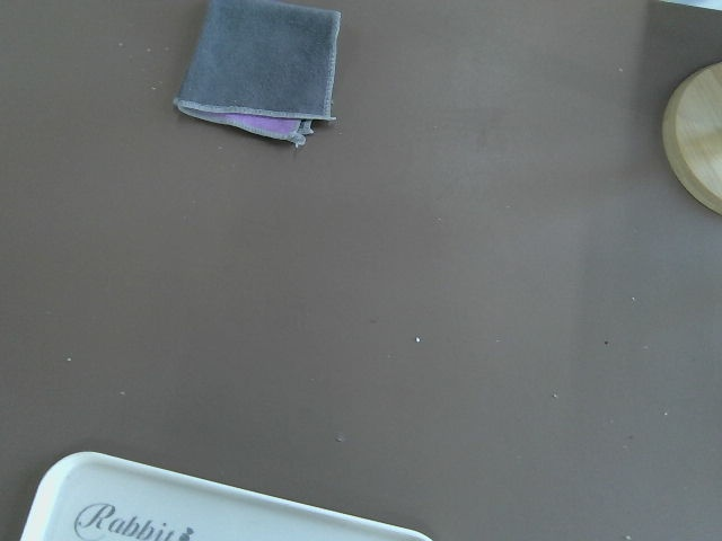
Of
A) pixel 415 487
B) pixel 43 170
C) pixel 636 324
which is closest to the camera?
pixel 415 487

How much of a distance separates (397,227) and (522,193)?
11.0 centimetres

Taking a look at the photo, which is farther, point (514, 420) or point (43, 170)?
point (43, 170)

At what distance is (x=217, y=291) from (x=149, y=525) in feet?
0.591

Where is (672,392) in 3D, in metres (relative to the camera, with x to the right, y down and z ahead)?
(0.241, 0.096, 0.405)

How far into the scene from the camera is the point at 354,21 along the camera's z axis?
0.478 metres

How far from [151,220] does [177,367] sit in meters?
0.126

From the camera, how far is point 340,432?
0.399 metres

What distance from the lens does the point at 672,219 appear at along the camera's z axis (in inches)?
17.15

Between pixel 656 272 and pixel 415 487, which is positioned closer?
pixel 415 487

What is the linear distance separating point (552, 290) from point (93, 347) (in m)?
0.371

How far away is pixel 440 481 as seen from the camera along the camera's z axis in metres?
0.391

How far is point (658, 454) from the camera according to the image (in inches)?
15.52

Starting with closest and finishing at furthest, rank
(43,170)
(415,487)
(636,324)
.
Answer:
(415,487) → (636,324) → (43,170)

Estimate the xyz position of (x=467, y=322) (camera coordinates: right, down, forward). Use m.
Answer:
(0.084, 0.043, 0.418)

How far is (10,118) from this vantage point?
45.9 centimetres

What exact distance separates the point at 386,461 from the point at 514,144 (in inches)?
11.16

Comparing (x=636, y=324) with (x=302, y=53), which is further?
(x=302, y=53)

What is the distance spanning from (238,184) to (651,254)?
34.9cm

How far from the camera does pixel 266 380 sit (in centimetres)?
40.8

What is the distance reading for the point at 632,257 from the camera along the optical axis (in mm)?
429

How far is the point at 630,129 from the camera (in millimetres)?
454

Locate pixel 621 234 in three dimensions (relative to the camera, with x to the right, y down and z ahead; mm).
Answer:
(215, -28, 433)
